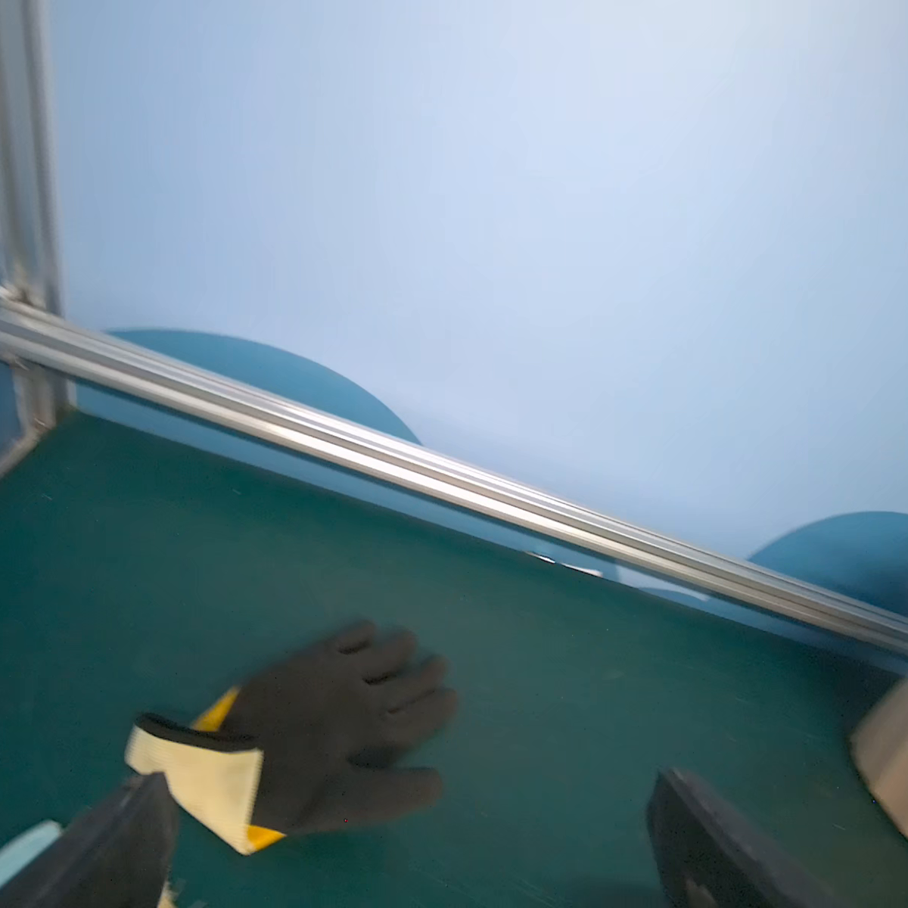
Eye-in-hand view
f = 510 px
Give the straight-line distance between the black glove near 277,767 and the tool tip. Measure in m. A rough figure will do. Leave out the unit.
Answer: 0.25
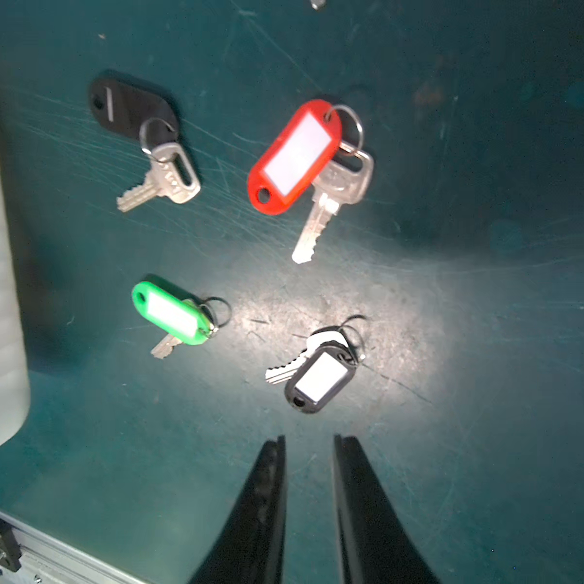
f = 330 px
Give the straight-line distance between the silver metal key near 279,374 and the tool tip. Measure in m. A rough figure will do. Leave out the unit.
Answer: 0.08
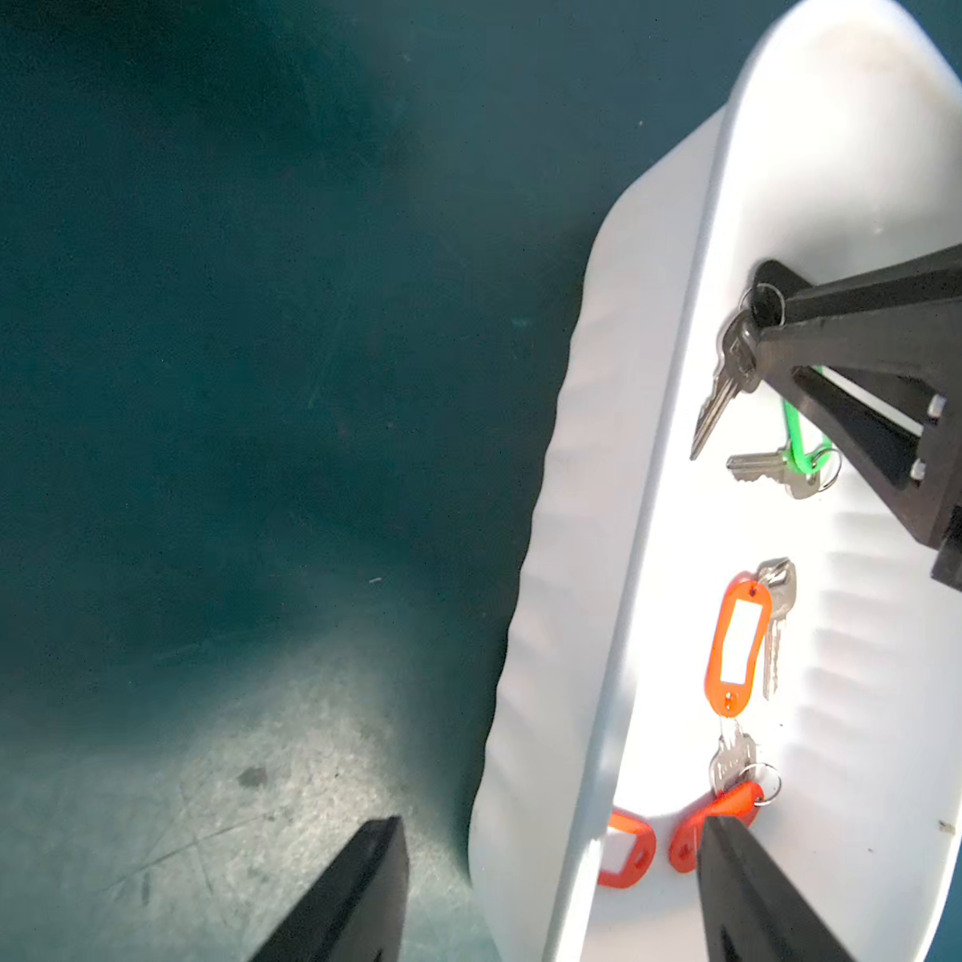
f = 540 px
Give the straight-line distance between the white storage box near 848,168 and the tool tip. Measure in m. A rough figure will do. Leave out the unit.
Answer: 0.15
